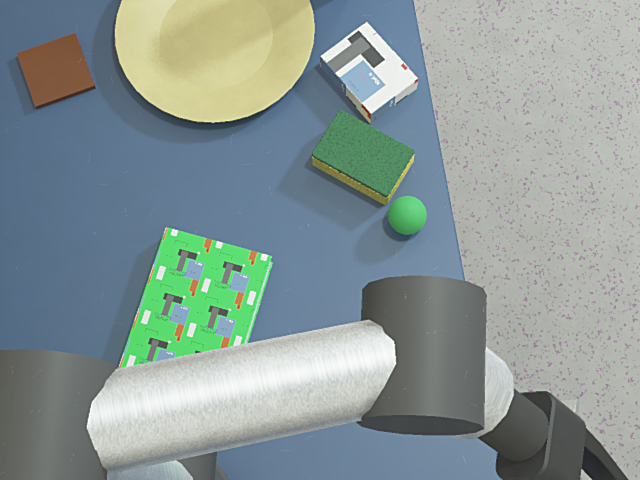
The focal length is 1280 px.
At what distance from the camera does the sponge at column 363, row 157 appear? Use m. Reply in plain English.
1.43 meters from the camera.
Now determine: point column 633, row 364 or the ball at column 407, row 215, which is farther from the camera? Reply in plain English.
That would be point column 633, row 364.
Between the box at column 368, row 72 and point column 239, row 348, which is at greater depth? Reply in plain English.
The box at column 368, row 72 is the more distant one.
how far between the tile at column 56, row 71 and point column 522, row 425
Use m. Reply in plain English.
roughly 0.78 meters
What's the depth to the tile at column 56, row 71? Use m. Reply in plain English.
Approximately 1.50 meters.
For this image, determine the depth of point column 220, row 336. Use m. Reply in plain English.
Looks like 1.38 meters.
